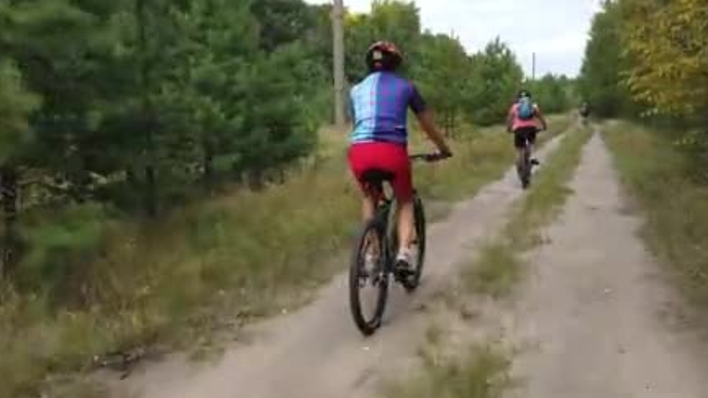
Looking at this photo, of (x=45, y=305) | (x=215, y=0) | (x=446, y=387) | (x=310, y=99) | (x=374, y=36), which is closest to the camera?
(x=446, y=387)

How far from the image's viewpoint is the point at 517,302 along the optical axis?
24.1 feet

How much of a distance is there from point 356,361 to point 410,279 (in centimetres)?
171

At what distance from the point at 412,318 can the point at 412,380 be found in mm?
1530

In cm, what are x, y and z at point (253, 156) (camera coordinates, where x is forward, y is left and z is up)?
(1714, 184, 77)

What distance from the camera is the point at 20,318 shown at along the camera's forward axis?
6.55m

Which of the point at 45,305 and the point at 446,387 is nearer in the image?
the point at 446,387

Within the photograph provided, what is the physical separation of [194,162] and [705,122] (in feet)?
26.7

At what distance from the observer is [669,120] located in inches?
782

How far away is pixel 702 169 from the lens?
17275 mm

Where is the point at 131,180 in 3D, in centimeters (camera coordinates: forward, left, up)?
(1016, 240, 19)

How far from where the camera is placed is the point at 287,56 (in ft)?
60.6

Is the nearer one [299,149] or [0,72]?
[0,72]

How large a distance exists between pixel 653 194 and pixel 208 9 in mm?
8137

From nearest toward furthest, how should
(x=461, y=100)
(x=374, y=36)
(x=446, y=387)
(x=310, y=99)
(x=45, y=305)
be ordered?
1. (x=446, y=387)
2. (x=45, y=305)
3. (x=310, y=99)
4. (x=461, y=100)
5. (x=374, y=36)

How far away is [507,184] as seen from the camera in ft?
59.2

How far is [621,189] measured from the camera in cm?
1732

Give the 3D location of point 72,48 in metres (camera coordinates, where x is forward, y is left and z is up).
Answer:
(7.78, 2.32, 1.25)

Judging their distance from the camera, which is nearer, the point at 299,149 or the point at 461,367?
the point at 461,367

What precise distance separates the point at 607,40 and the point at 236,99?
47.1m

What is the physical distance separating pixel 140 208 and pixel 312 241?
1.96m

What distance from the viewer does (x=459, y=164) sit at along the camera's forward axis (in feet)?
67.5

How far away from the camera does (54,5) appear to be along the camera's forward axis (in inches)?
288
